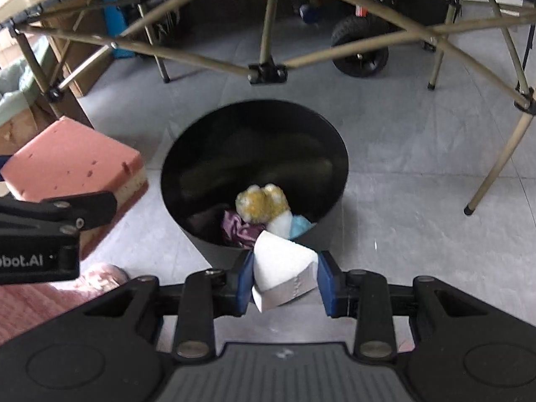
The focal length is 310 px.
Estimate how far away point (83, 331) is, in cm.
5.3
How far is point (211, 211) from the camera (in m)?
0.515
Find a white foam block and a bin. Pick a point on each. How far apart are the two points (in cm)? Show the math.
White foam block: pixel (285, 266), depth ~ 13.8 cm
Bin: pixel (255, 142), depth ~ 47.6 cm
Offset in the image plane ~ 11.2 cm
Depth offset = 47.6 - 13.8 = 33.8 cm
Total distance = sqrt(offset in the image plane**2 + depth offset**2) = sqrt(11.2**2 + 33.8**2) = 35.6 cm
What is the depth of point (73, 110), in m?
0.632
